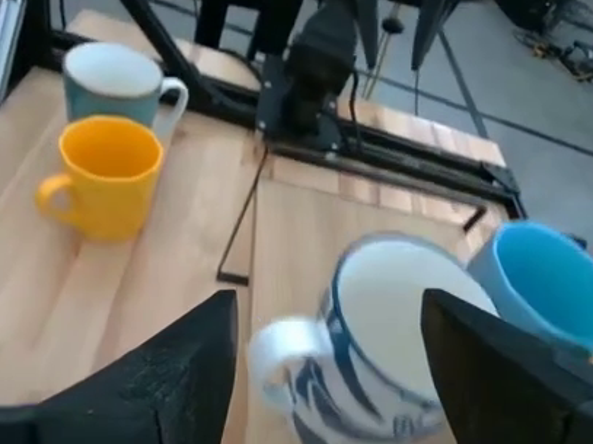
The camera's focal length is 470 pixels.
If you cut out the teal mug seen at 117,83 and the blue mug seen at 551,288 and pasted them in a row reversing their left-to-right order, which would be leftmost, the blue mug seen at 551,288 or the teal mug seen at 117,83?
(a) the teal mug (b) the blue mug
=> b
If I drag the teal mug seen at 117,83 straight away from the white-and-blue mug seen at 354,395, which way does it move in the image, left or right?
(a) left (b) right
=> a
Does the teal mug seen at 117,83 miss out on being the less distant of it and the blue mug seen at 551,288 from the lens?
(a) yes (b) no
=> a
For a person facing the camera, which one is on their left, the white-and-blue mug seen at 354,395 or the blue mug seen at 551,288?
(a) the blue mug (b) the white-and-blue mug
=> a
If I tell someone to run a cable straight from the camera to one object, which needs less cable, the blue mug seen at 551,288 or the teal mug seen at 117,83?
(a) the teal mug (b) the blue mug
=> b
